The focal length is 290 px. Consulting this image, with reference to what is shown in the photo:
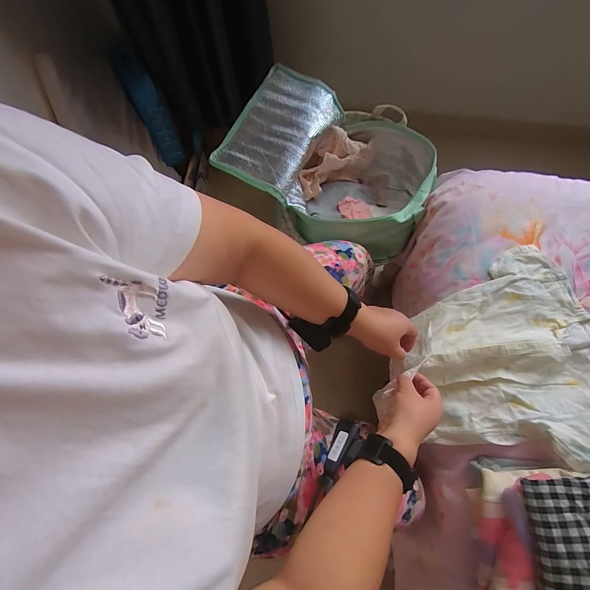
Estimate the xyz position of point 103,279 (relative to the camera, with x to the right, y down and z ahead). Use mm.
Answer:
(-98, -7, 154)

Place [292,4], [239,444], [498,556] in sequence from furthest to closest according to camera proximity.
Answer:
1. [292,4]
2. [498,556]
3. [239,444]

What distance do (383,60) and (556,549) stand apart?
1375 mm

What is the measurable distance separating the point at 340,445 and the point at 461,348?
273mm

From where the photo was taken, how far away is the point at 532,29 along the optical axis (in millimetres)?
890

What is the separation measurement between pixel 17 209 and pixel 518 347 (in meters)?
0.627

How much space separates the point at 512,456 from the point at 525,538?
134mm

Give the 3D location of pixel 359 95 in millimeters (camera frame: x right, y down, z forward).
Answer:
(269, -823, 1227)

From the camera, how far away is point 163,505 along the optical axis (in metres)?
0.172

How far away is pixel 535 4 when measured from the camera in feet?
2.726

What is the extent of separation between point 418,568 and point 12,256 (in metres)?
0.739

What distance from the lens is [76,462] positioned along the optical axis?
5.84 inches

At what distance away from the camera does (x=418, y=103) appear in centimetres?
123.5

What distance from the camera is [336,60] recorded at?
1.102 meters

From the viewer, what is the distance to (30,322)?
0.134 m

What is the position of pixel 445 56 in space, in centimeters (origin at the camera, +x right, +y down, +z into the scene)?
(52.8, -82.6, 102.7)

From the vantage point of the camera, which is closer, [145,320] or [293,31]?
[145,320]

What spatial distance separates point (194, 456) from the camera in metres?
0.194

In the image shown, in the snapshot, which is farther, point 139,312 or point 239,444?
point 239,444

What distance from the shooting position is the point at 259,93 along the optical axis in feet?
2.463

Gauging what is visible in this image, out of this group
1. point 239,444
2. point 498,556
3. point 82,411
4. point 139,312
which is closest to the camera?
point 82,411

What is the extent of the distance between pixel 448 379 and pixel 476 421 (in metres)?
0.078

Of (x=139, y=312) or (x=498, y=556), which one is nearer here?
(x=139, y=312)
